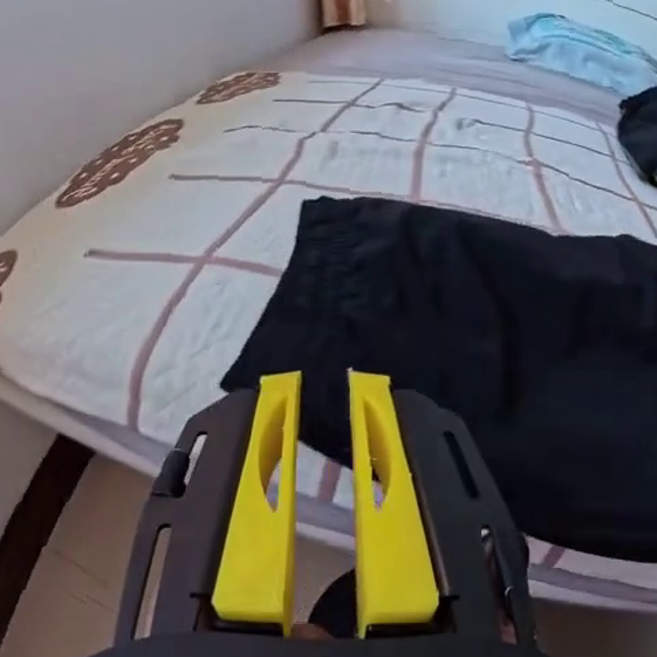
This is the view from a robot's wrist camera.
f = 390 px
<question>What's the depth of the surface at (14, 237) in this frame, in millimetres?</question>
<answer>596 millimetres.</answer>
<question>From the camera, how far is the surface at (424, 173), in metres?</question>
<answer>0.642 metres.</answer>
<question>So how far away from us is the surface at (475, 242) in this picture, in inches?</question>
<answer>14.7 inches.</answer>
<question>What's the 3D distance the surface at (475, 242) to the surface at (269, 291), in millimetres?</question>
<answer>226 millimetres.</answer>
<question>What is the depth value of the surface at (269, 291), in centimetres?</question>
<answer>42.8 centimetres.</answer>
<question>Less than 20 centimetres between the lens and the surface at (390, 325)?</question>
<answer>No.</answer>
